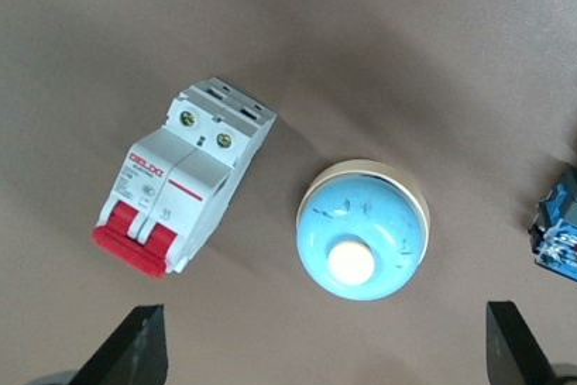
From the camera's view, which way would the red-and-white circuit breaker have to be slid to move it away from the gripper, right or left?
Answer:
left
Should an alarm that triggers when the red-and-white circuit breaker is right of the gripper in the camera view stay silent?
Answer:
yes
